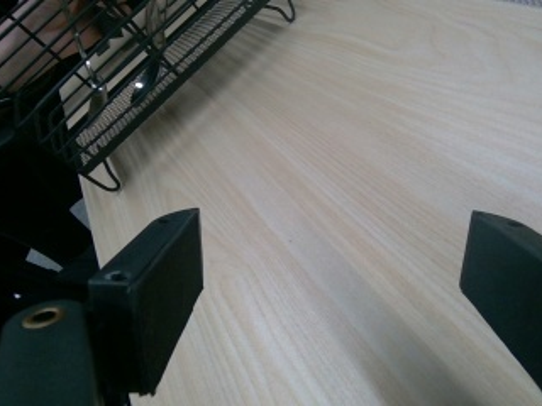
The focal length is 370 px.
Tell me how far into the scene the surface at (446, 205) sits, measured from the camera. 14.6 cm.
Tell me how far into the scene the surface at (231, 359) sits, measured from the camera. 16.3 cm.
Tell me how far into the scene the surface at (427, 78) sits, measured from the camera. 18.6 cm.
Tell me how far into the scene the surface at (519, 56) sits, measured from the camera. 16.3 cm.
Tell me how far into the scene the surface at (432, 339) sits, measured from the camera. 12.4 cm.
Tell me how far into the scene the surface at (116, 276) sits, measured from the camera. 6.8 cm.
